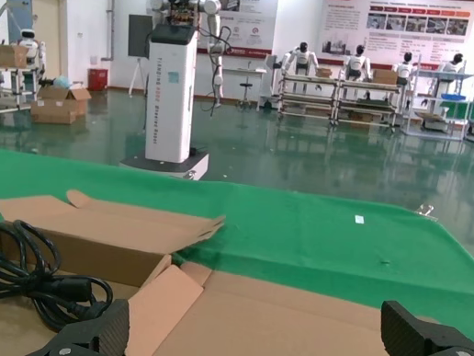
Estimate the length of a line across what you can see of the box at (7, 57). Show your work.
Actual size ≈ 27.8 cm
Edges: (7, 67), (9, 45)
Apparent size = √((9 - 7)² + (67 - 45)²) = 22 px
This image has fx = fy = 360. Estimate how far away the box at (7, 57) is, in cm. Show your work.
Distance = focal length · actual size / apparent size = 360 · 27.8 / 22 = 454.9 cm
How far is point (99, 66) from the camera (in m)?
6.893
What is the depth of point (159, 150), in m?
2.634
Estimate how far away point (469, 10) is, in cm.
575.9
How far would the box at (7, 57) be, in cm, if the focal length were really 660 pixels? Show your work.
Distance = focal length · actual size / apparent size = 660 · 27.8 / 22 = 834.0 cm
